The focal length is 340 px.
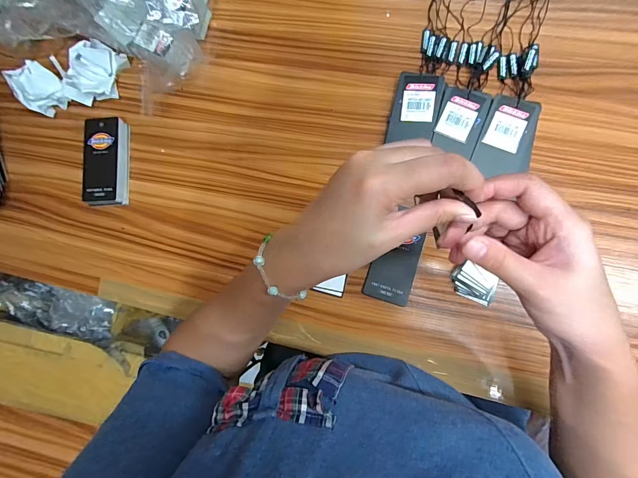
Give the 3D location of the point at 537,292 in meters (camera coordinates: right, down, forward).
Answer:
(0.131, 0.032, 0.194)

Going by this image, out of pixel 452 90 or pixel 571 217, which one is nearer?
pixel 571 217

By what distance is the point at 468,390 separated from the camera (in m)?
0.355

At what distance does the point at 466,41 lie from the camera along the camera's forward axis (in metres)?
0.385

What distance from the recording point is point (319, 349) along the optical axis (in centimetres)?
39.4

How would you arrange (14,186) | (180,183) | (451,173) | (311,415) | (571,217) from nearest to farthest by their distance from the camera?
(451,173) → (571,217) → (311,415) → (180,183) → (14,186)

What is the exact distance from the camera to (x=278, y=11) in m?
0.447

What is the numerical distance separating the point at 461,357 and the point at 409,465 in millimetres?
184

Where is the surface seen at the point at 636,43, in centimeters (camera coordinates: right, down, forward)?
(34.4, -21.1, 35.4)

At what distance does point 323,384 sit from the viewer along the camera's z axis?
0.795 feet

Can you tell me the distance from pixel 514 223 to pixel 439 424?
0.149m

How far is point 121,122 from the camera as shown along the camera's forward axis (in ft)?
1.487

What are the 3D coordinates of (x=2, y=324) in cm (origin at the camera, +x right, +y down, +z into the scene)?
(-43.7, 11.9, 48.1)

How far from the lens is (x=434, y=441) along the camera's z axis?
0.220 metres

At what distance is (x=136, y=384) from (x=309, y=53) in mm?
412

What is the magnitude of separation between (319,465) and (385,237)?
14.1 centimetres

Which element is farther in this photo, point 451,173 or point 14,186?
point 14,186

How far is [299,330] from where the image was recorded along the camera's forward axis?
39.5cm

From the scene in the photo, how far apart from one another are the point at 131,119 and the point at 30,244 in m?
0.219

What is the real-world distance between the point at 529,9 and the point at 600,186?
0.711ft

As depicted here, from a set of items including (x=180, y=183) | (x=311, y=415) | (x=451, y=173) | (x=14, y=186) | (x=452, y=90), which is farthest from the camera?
(x=14, y=186)

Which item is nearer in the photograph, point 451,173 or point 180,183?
point 451,173

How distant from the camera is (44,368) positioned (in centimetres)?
45.3
